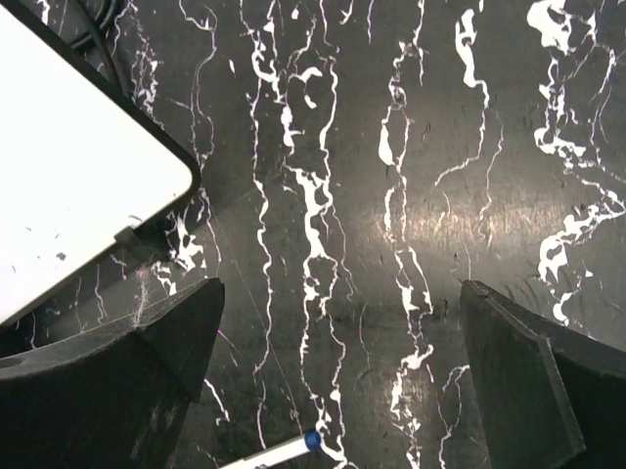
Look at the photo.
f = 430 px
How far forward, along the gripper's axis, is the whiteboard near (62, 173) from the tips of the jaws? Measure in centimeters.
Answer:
about 10.8 centimeters
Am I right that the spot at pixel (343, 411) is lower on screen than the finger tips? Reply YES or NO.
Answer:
YES
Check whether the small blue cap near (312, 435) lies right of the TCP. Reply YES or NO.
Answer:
NO
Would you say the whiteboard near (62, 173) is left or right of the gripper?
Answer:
left
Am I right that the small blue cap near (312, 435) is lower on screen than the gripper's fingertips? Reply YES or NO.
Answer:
YES
